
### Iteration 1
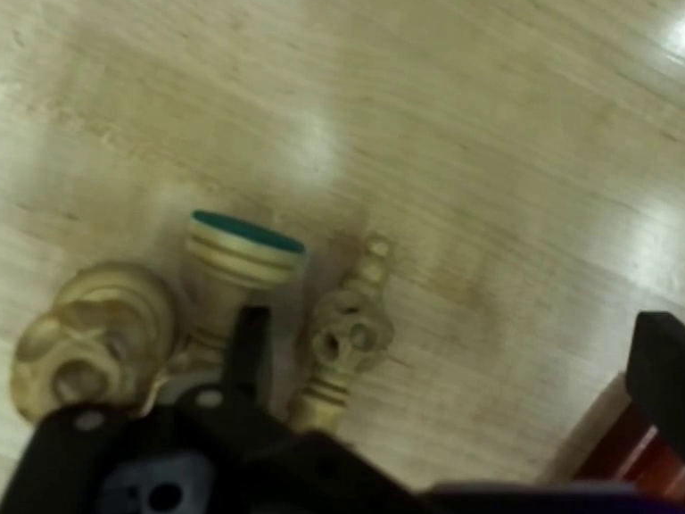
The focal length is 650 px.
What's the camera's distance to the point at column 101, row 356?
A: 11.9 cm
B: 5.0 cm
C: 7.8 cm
A
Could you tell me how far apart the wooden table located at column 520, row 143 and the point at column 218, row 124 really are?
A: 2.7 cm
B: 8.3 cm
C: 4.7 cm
B
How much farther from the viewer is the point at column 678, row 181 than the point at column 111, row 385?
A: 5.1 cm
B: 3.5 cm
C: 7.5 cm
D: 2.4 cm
C

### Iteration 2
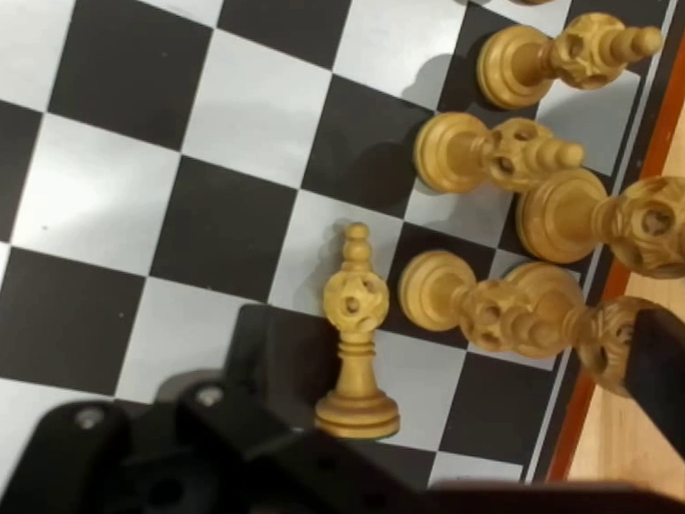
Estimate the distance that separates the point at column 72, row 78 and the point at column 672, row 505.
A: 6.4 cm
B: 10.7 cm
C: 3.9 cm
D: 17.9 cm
D

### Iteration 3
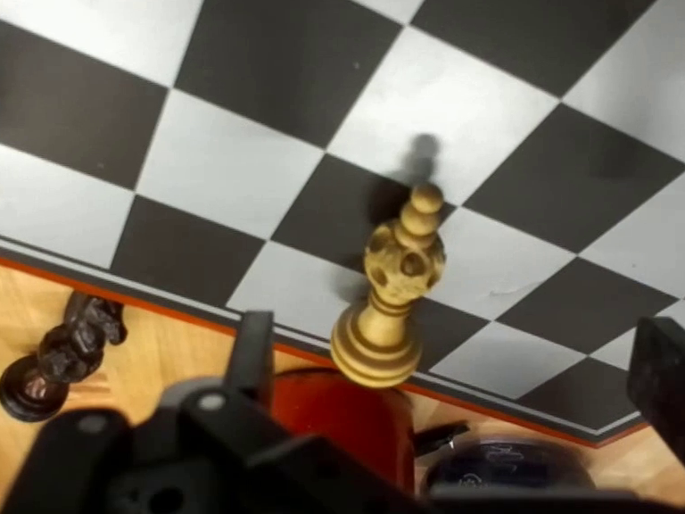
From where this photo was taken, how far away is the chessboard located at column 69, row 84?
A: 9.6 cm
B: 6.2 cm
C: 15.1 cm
C
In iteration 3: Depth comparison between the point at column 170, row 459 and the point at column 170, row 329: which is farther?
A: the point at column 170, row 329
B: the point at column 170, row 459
A
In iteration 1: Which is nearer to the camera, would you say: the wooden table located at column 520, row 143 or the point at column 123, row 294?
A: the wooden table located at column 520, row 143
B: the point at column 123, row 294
B
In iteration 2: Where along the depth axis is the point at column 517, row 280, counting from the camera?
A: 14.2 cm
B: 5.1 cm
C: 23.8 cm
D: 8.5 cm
C
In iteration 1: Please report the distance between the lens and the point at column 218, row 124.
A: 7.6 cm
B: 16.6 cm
B
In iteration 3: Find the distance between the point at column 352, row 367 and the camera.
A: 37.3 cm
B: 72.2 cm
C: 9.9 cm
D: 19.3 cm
D
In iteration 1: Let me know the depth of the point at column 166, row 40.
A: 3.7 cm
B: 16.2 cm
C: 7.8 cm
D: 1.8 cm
B
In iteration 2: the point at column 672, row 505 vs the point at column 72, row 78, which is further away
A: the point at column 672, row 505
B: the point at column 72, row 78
B
